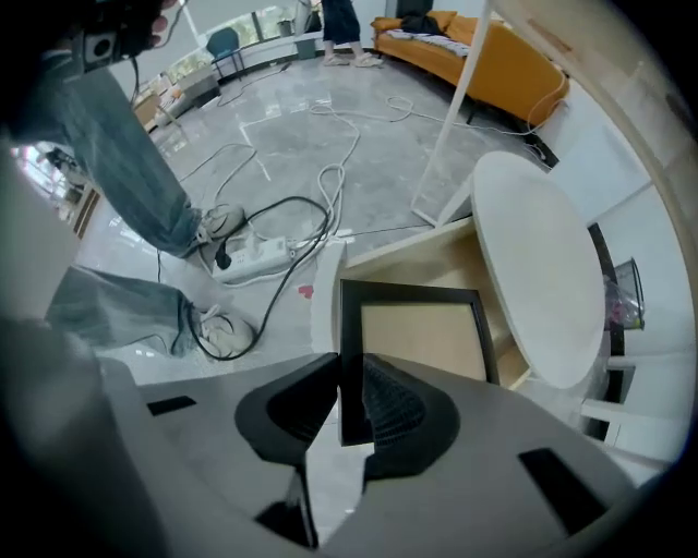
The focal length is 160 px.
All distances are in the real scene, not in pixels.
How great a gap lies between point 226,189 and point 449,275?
66.1 centimetres

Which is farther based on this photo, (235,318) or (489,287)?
(235,318)

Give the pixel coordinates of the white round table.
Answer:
(540, 271)

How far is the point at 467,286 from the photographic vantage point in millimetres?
247

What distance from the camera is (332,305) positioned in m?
0.151

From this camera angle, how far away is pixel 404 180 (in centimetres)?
42.6

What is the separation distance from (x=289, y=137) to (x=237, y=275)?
0.540 m

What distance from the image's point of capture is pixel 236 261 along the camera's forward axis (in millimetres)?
325

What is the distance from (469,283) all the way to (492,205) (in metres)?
0.134

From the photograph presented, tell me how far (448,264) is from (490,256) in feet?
0.341

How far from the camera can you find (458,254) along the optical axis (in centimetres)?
25.8

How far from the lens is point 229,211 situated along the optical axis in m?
0.349

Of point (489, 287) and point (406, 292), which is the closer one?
point (406, 292)

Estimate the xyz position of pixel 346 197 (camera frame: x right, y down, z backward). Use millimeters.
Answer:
(-11, -194, -408)

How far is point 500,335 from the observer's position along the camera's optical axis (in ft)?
0.714

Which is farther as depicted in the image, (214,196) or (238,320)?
(214,196)

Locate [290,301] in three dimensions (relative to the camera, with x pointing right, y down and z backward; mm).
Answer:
(-127, 61, -337)

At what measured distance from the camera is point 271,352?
0.308m
